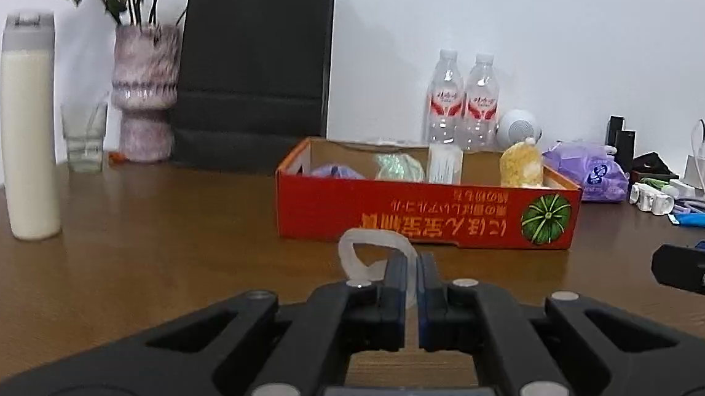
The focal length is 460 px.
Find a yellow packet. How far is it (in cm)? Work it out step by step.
Position in the image: (522, 164)
Endpoints: (499, 162), (543, 162)
Apparent span = 543 - 499 = 44 px
True span ≈ 5.5 cm
Depth = focal length × true span / apparent span = 460 × 5.5 / 44 = 57.5 cm
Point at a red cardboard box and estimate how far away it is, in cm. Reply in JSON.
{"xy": [427, 223], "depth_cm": 46.5}
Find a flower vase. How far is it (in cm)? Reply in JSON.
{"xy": [144, 94], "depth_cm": 67.0}
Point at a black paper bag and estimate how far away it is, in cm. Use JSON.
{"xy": [258, 78], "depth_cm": 69.6}
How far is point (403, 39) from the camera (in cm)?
82.2
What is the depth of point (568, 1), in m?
0.84
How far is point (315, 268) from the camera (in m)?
0.40
